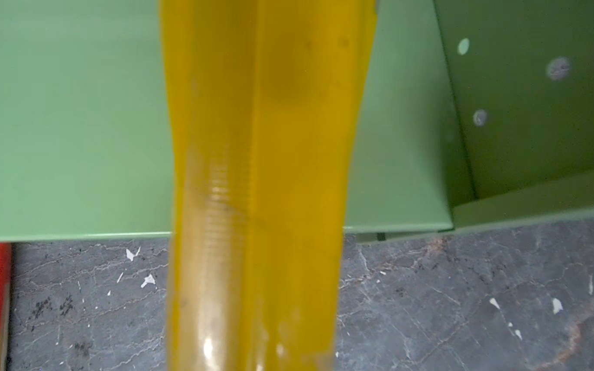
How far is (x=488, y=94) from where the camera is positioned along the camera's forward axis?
11.6cm

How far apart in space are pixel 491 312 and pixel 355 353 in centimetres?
11.0

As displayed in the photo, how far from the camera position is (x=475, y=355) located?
0.799 ft

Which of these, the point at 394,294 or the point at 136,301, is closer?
the point at 136,301

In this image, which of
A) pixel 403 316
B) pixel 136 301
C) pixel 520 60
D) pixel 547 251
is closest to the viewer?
pixel 520 60

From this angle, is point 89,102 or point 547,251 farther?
point 547,251

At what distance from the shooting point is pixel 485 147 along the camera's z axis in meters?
0.118

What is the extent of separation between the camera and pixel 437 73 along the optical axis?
13.6cm

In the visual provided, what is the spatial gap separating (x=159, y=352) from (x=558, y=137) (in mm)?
241

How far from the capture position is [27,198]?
0.100 metres

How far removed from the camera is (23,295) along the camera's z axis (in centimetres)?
19.3

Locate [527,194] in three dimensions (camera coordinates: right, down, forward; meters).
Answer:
(0.065, 0.002, 0.096)

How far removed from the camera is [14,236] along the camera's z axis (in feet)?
0.317

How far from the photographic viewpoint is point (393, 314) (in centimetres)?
23.9

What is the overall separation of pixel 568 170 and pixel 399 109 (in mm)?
56

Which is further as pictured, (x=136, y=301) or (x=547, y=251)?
(x=547, y=251)

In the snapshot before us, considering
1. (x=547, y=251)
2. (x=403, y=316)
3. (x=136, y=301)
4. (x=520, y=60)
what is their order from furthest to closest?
(x=547, y=251)
(x=403, y=316)
(x=136, y=301)
(x=520, y=60)

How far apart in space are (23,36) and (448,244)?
0.303m

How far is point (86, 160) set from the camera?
0.350 ft

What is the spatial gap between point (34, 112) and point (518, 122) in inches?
7.14

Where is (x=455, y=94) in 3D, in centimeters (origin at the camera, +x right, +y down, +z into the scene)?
(6.5, -3.6, 13.3)

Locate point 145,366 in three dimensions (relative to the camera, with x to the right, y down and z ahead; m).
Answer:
(-0.111, 0.123, 0.200)

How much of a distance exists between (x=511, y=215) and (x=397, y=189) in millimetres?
34
